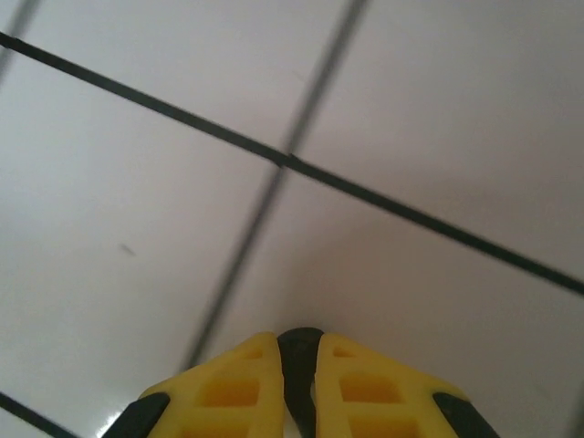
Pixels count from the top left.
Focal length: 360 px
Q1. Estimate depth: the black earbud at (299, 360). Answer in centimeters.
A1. About 9.5 cm

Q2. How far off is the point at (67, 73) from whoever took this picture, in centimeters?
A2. About 11.4 cm

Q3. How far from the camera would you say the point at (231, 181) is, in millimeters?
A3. About 105 mm

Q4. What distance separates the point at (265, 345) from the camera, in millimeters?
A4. About 83 mm

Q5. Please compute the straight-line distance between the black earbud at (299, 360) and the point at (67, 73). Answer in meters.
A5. About 0.113 m

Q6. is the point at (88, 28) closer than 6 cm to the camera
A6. No

